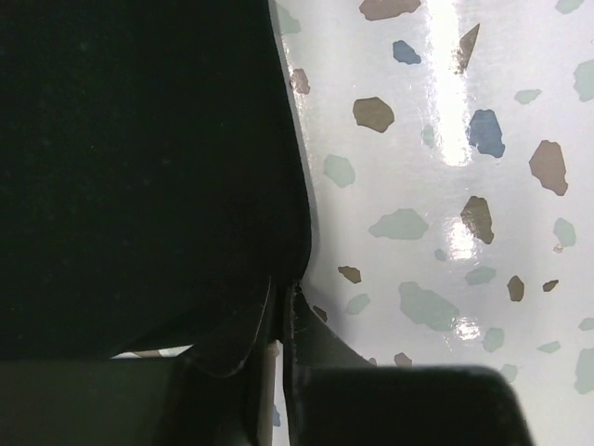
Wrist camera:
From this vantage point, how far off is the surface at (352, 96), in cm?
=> I'd estimate 14 centimeters.
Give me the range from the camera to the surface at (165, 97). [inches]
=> Roughly 6 inches from the viewpoint.
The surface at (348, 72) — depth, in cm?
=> Roughly 14 centimeters.
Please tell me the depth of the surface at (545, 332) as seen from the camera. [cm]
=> Somewhere near 14 centimeters.
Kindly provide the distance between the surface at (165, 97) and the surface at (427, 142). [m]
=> The distance is about 0.10 meters.
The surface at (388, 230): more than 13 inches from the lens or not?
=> No.
